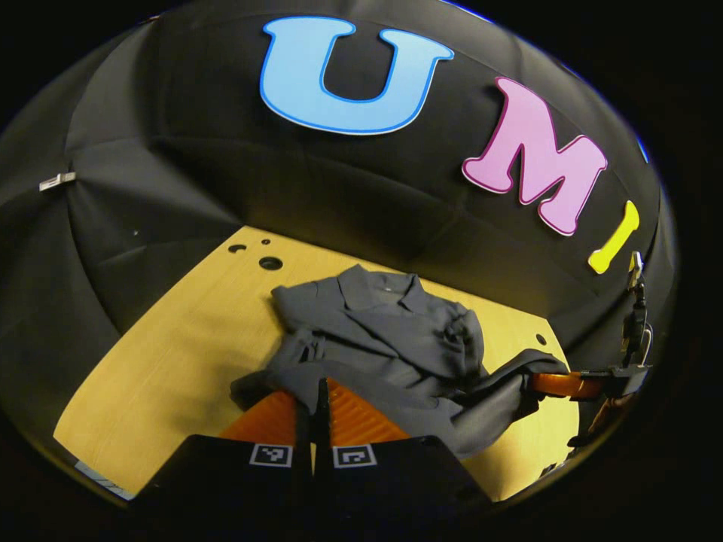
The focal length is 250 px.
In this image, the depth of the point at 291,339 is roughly 30.9cm.
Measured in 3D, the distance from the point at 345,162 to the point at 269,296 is 31.5cm.
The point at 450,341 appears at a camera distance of 38.8cm.
